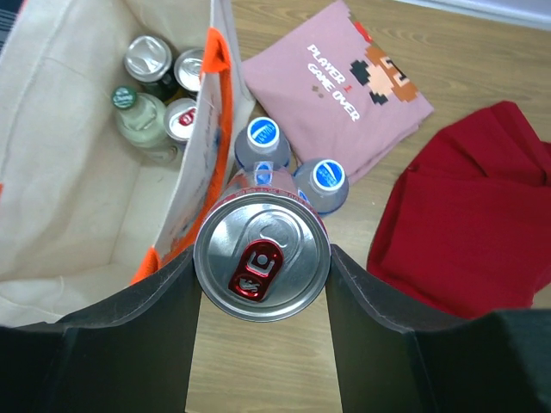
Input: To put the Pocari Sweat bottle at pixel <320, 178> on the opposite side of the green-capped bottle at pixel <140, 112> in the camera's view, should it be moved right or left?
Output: left
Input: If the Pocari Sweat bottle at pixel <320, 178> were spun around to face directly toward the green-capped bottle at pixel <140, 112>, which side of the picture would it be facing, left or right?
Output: left
